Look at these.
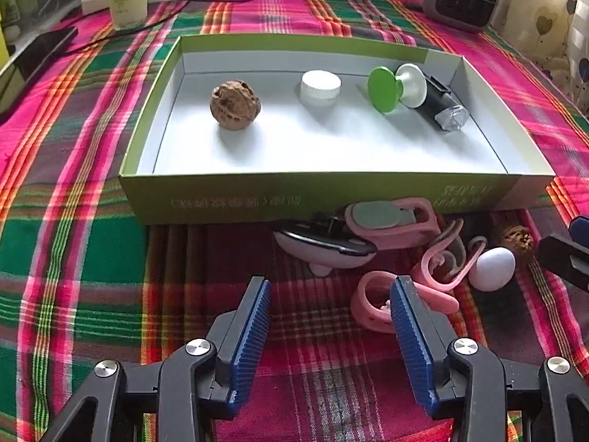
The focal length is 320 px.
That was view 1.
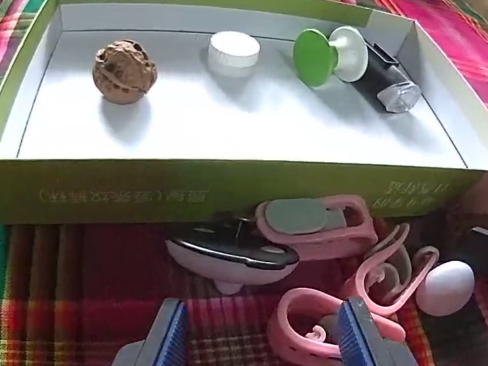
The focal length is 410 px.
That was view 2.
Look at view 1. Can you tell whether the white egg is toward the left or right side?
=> Right
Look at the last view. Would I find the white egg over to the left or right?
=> Right
